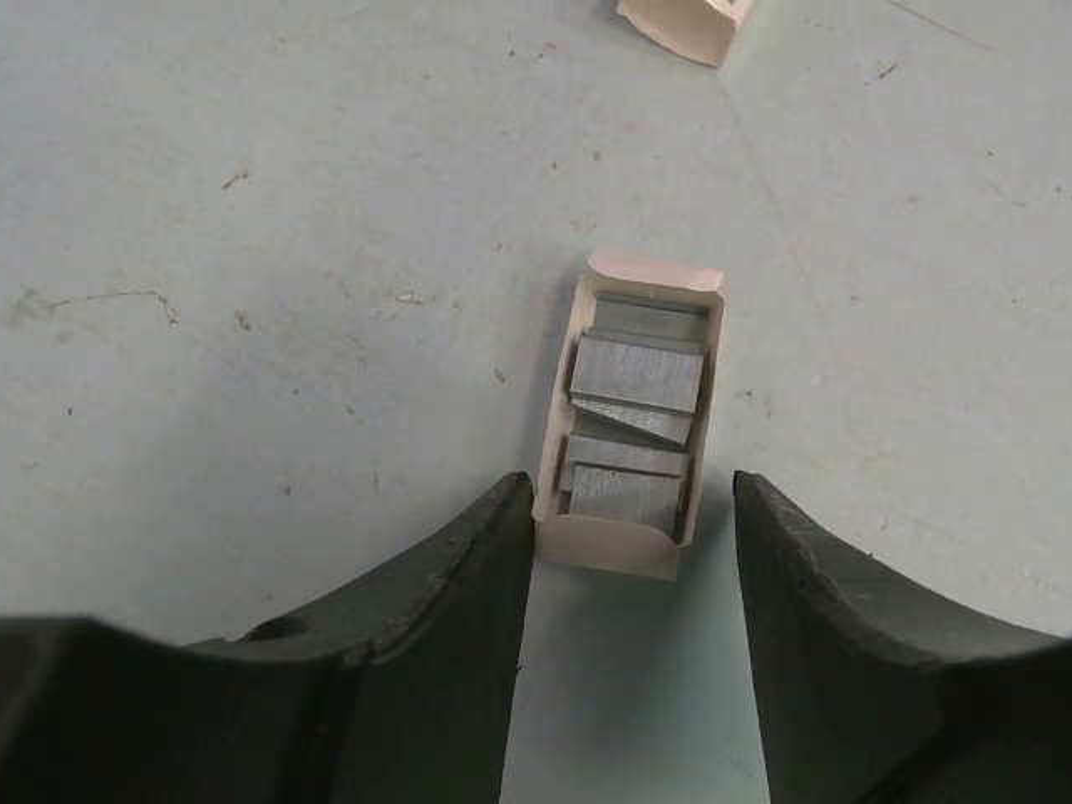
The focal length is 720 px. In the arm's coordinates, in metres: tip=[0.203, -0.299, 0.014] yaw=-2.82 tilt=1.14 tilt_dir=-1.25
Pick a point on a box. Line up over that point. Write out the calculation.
Box: at (628, 548)
Going straight down, the gripper lands at: (633, 491)
Offset right in the picture ≈ -0.001 m
Offset up in the picture ≈ -0.012 m
Picture right, in the arm's axes = (cos(yaw), sin(yaw)) = (cos(-2.82), sin(-2.82)) = (-0.949, -0.316)
Picture up, in the arm's axes = (-sin(yaw), cos(yaw)) = (0.316, -0.949)
Move = offset right × picture right + offset up × picture up = -0.001 × (-0.949, -0.316) + (-0.012) × (0.316, -0.949) = (-0.003, 0.012) m
Target = tip + move = (0.203, -0.299) + (-0.003, 0.012) = (0.200, -0.287) m
Length of the move = √((-0.003)² + 0.012²) = 0.012 m
Already lined up (within 0.02 m)? 0.012 < 0.02, so yes
